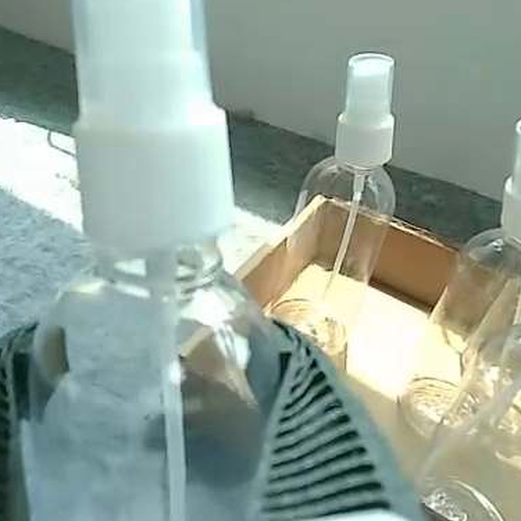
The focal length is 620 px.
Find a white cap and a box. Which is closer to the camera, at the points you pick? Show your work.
White cap: at (150, 127), depth: about 9.1 cm
Box: at (416, 261), depth: about 33.9 cm
Comparison: 9.1 < 33.9
Closer to the camera: white cap
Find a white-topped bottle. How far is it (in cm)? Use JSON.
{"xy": [511, 266], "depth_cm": 23.3}
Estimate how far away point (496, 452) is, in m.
0.269
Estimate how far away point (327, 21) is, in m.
0.454
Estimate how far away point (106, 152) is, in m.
0.094
